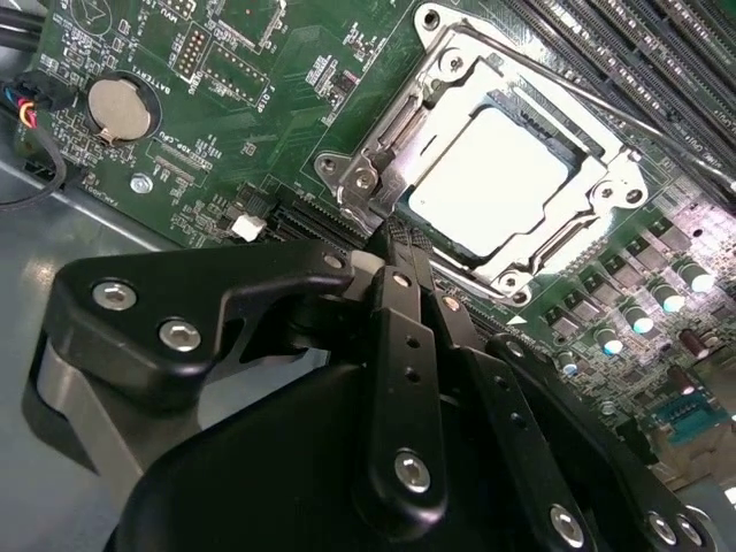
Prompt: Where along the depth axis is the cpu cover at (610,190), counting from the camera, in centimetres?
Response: 16 centimetres

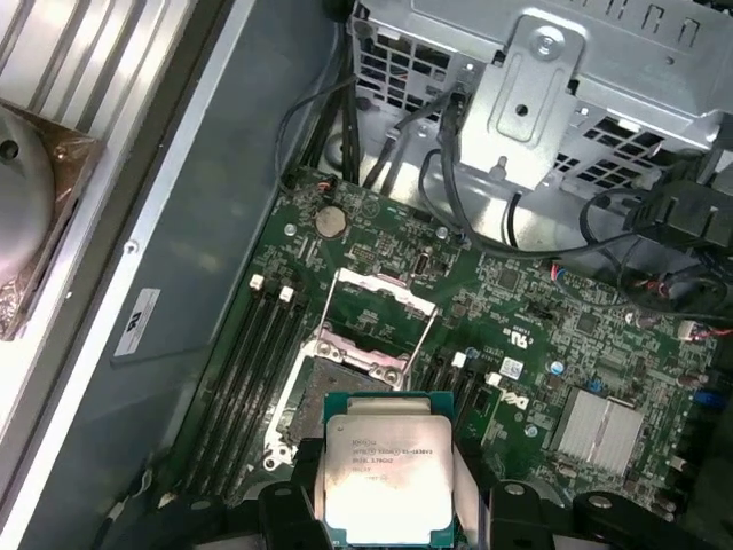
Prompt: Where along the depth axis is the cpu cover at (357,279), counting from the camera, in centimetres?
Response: 30 centimetres

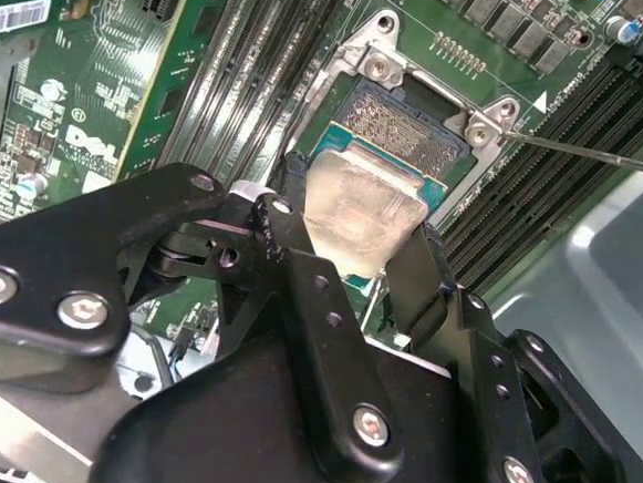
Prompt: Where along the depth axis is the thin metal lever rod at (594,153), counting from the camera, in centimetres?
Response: 12 centimetres

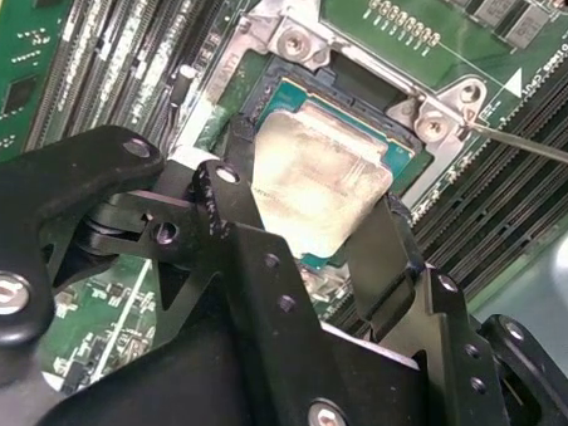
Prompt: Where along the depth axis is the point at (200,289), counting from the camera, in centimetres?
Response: 9 centimetres

